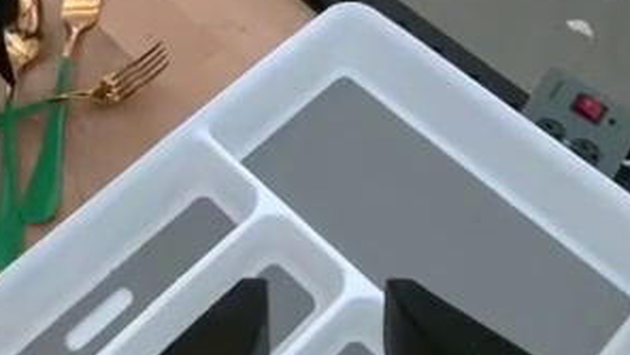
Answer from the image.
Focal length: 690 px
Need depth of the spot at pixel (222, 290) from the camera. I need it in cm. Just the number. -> 35.8
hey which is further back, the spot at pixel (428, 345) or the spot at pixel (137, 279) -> spot at pixel (137, 279)
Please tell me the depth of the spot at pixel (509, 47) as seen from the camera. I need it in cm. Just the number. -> 153.0
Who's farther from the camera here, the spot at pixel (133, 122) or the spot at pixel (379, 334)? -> spot at pixel (133, 122)
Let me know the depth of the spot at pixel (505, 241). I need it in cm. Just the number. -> 38.7
